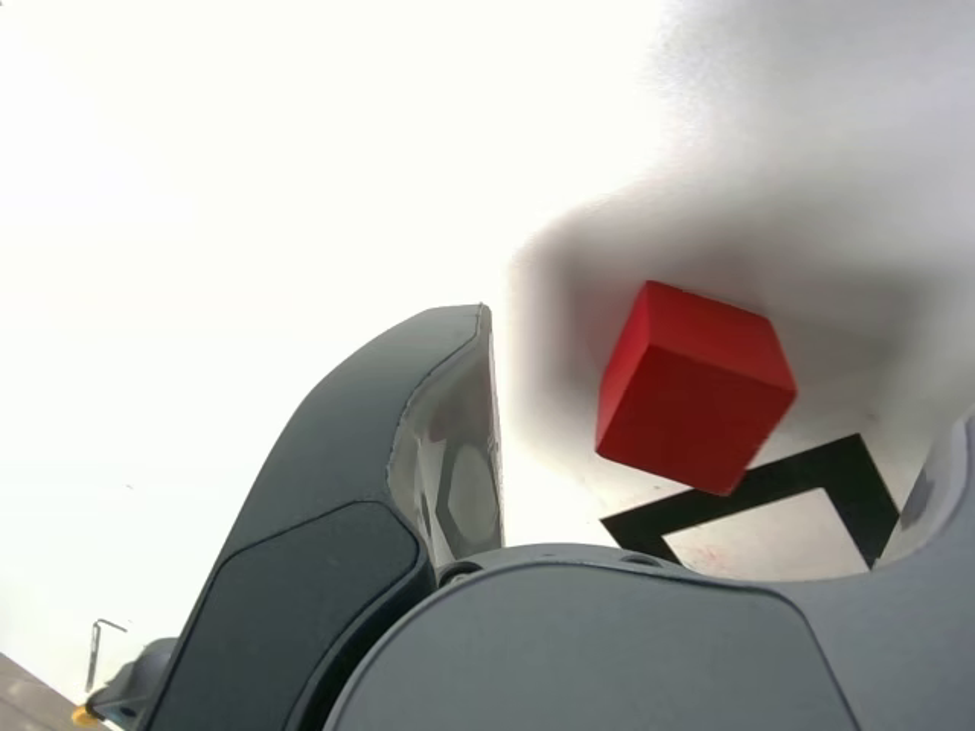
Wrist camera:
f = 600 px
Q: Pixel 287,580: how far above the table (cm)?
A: approximately 14 cm
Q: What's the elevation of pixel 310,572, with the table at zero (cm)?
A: approximately 14 cm
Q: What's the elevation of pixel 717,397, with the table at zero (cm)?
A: approximately 4 cm
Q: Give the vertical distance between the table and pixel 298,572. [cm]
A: approximately 14 cm
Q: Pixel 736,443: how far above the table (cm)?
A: approximately 4 cm
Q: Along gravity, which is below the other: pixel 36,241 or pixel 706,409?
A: pixel 36,241
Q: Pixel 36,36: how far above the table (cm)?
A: approximately 0 cm
